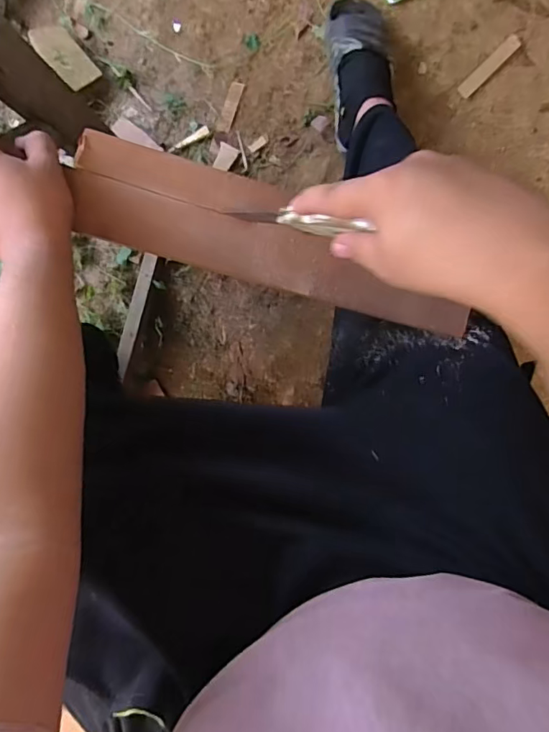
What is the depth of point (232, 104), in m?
1.021
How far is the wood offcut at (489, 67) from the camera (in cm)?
94.1
